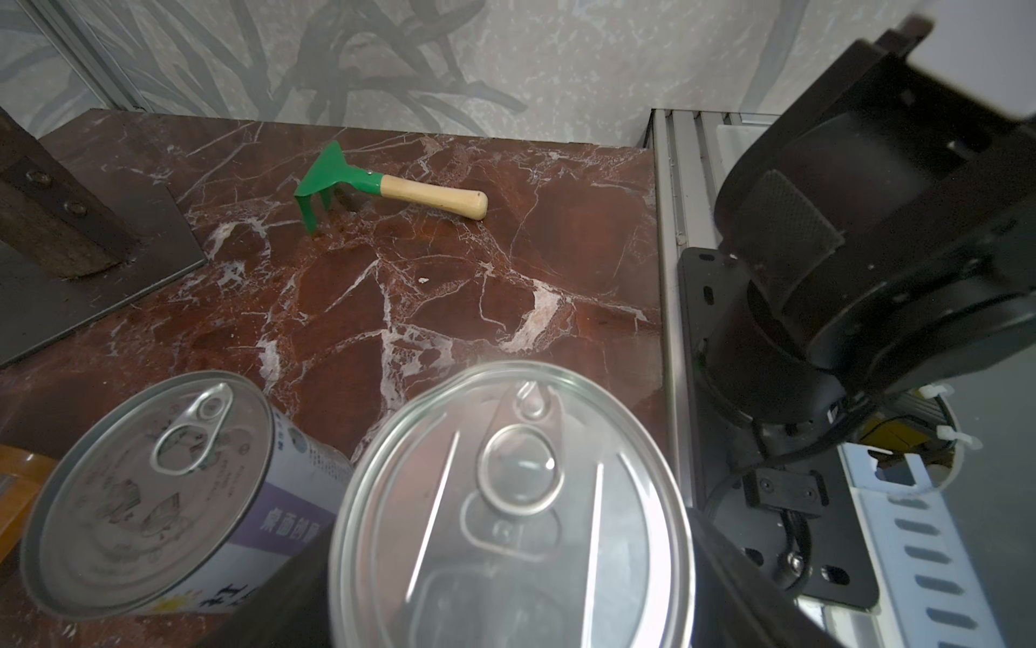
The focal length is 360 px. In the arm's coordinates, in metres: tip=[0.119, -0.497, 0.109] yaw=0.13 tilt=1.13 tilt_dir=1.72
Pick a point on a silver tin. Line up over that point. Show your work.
Silver tin: pixel (152, 536)
Spot straight below the gripper: (516, 528)
Error right in the image ≈ -0.118 m
Error up in the image ≈ 0.002 m
Image right, in the arm's axes = (cos(yaw), sin(yaw)) = (cos(0.13), sin(0.13)) = (0.992, 0.130)
Image up, in the arm's axes = (-sin(yaw), cos(yaw)) = (-0.130, 0.992)
Move = error right · image right + error up · image up = -0.118 · (0.992, 0.130) + 0.002 · (-0.130, 0.992) = (-0.117, -0.013) m
Target = tip + move = (0.119, -0.497) + (-0.117, -0.013) = (0.002, -0.510) m
Length of the move = √((-0.117)² + (-0.013)²) = 0.118 m
Already lined up (within 0.02 m)? 0.118 ≥ 0.02, so no
